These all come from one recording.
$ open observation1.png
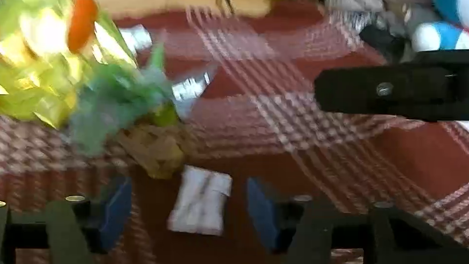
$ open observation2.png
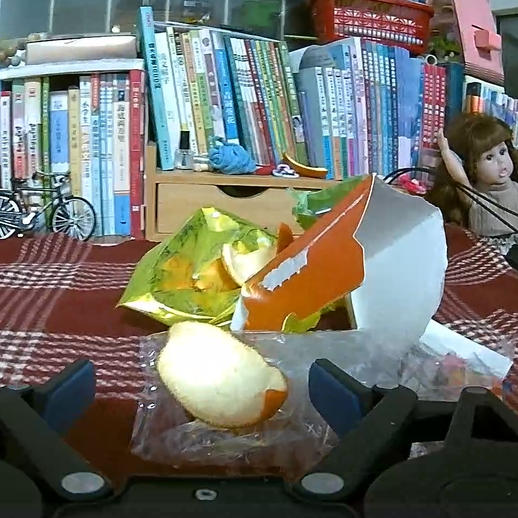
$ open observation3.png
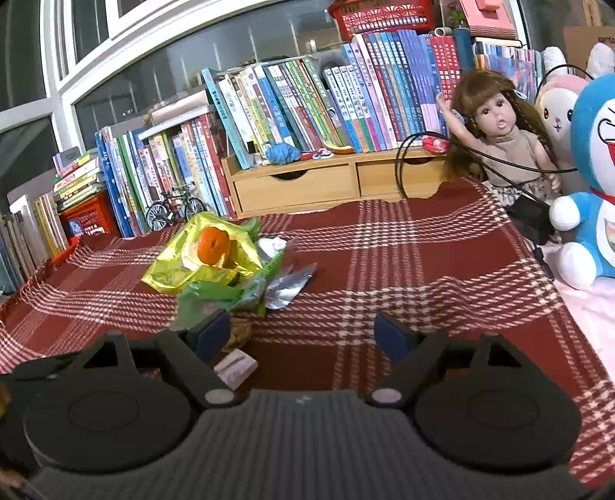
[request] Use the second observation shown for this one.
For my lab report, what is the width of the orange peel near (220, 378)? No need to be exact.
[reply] 4 cm.
